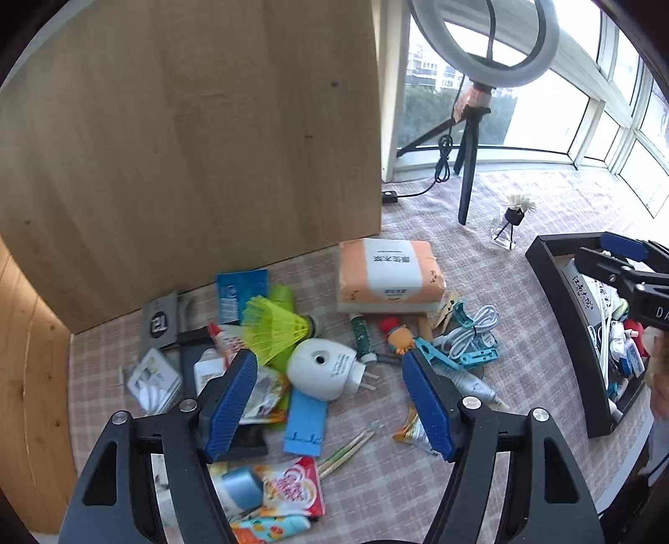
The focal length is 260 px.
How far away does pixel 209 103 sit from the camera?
0.180m

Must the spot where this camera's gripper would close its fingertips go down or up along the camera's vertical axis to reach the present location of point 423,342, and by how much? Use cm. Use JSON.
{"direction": "down", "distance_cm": 2.4}

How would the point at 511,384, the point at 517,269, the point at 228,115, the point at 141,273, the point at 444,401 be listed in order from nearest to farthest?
the point at 444,401, the point at 228,115, the point at 511,384, the point at 141,273, the point at 517,269

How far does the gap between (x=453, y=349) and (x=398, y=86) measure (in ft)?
1.153

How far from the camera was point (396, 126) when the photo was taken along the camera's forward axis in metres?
0.334

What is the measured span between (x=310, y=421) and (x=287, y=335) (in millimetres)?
89

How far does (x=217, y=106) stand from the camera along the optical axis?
0.185 metres

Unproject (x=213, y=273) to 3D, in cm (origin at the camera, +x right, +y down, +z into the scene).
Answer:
(-15.4, -1.5, 31.3)

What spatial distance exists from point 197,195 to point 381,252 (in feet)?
0.688

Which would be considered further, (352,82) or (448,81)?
(448,81)

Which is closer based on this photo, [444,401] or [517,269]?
[444,401]

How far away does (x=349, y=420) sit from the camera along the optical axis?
9.00 inches

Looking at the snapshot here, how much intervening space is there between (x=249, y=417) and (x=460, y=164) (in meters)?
0.526

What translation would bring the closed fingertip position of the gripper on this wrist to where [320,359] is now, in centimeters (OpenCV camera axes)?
(-0.9, 3.1, 8.8)

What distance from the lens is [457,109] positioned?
26.9cm

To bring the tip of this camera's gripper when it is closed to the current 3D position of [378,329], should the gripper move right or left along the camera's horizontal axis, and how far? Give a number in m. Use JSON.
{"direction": "right", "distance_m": 0.054}

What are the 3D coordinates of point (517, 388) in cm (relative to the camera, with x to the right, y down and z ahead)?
(22.1, 12.3, 22.7)

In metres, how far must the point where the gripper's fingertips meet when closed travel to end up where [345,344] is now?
0.146

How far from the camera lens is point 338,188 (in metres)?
0.291

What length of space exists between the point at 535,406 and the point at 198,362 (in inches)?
15.52

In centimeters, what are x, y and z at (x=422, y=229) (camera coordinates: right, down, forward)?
(13.6, -8.1, 35.8)

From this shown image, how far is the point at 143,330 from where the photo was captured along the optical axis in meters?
0.278

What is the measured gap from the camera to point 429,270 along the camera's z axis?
249 mm

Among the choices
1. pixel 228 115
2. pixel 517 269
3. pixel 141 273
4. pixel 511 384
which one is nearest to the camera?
pixel 228 115

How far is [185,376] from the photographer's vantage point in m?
0.228

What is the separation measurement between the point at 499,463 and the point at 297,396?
0.789 feet

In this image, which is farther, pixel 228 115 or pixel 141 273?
pixel 141 273
